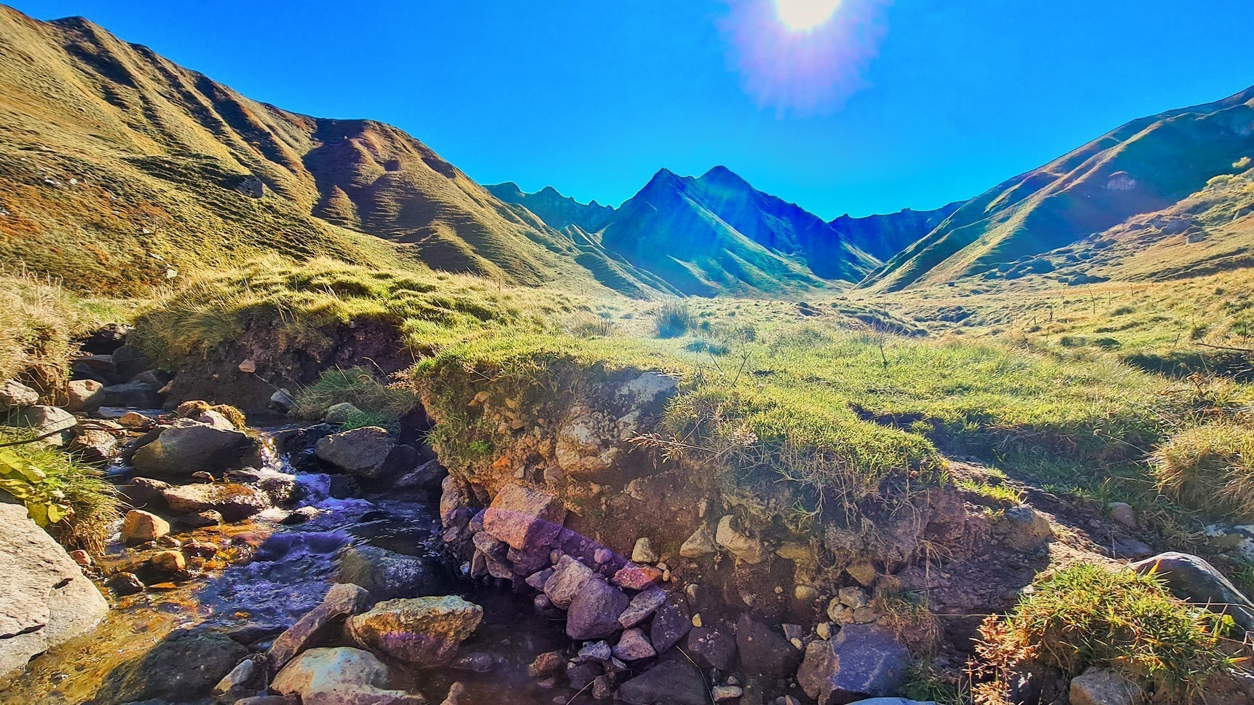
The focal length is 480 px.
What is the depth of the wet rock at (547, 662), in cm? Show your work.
Opposite edges: (528, 668), (565, 659)
Physical size ≈ 34.2 cm
Size in the image = √((565 − 528)² + (668 − 659)²) = 38 px
Distance from the camera = focal length × physical size ÷ size in the image = 480 × 34.2 ÷ 38 = 432.0 cm
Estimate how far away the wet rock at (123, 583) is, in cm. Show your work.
Opposite edges: (106, 585), (141, 581)
Physical size ≈ 36.0 cm
Size in the image = √((141 − 106)² + (585 − 581)²) = 35 px
Distance from the camera = focal length × physical size ÷ size in the image = 480 × 36.0 ÷ 35 = 493.7 cm
